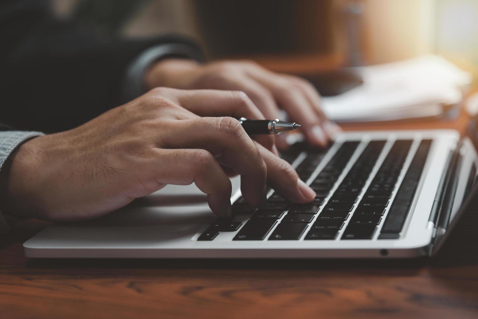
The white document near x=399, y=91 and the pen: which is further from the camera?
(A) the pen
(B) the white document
B

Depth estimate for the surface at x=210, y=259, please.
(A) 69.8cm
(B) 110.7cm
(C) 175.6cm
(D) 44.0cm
D

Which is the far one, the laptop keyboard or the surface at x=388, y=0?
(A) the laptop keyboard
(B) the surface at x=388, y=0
B

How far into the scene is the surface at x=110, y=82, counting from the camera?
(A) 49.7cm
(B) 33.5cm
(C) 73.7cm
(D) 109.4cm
C

